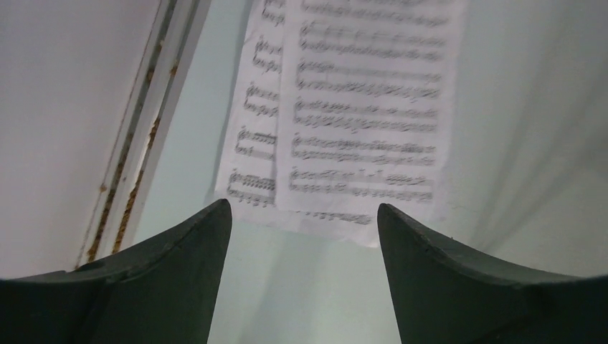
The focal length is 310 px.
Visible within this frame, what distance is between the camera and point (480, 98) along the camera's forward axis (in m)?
0.377

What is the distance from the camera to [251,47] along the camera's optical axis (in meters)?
0.359

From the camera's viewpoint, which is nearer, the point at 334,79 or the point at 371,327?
the point at 334,79

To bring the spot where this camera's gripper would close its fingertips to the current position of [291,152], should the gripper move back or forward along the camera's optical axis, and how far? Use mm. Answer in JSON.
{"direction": "forward", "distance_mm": 224}

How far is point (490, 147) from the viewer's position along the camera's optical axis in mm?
384

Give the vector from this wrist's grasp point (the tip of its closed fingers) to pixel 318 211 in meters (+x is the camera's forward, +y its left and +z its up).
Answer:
(0.232, -0.018, -0.029)

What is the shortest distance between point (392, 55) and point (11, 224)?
0.436 meters

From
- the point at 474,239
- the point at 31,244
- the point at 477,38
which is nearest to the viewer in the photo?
the point at 31,244

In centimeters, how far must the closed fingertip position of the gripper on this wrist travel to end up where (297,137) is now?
23.1

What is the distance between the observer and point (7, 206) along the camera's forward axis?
0.281 m

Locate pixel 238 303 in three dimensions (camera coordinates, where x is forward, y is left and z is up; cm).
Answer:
(39.2, 8.6, -16.7)

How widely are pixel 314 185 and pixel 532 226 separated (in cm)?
29.0

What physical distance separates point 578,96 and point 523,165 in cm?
10.9

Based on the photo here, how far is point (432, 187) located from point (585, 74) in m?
0.236

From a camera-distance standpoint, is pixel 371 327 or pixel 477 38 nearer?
pixel 477 38

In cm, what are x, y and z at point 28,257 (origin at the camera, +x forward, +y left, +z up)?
(32.9, 29.9, -9.1)

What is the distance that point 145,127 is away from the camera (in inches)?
15.00

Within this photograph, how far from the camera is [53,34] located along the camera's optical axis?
26.4 centimetres

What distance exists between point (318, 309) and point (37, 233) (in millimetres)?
333

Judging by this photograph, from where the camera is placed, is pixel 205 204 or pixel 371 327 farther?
pixel 371 327

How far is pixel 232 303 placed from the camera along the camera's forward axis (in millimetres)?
391

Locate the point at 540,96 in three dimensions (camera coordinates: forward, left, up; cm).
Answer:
(38.1, -29.3, 9.6)

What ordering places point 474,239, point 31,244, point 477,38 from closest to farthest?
point 31,244, point 477,38, point 474,239

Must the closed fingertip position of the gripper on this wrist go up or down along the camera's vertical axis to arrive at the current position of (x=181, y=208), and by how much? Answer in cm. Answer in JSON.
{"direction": "down", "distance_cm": 2.6}

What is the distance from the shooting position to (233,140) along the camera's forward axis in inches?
14.54

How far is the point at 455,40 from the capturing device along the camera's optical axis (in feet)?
1.209

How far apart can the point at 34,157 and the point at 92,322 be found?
321 millimetres
